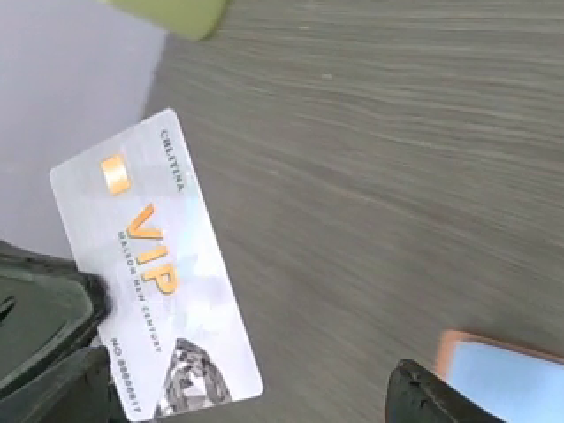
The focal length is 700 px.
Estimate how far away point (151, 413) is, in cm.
21.5
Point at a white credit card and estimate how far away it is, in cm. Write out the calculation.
Position in the image: (131, 199)
Opposite edges: (110, 138), (196, 409)
Span in the image = √((196 - 110)² + (409 - 138)²) = 284 px
Real span ≈ 8.8 cm
Depth = focal length × real span / span in the image = 700 × 8.8 / 284 = 21.7 cm
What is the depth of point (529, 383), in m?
0.275
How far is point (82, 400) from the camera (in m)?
0.128
